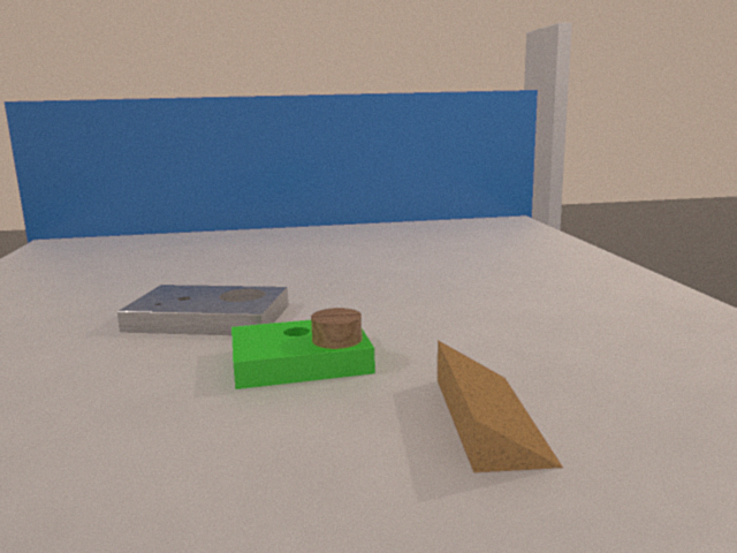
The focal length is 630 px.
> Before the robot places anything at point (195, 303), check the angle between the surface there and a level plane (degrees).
1 degree.
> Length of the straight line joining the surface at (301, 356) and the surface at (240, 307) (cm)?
16 centimeters.
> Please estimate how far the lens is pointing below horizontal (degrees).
15 degrees.
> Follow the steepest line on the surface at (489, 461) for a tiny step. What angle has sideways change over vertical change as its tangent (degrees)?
0 degrees.
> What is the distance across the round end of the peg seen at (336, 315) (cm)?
4 centimeters.
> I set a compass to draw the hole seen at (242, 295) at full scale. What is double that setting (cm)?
5 centimeters.
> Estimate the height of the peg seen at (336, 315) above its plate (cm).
2 centimeters.
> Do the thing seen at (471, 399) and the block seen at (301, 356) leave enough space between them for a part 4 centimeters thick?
Yes.
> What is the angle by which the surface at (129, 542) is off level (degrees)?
0 degrees.
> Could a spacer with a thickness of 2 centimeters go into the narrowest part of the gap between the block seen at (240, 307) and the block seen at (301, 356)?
Yes.
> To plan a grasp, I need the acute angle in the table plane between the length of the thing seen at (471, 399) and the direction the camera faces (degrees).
3 degrees.
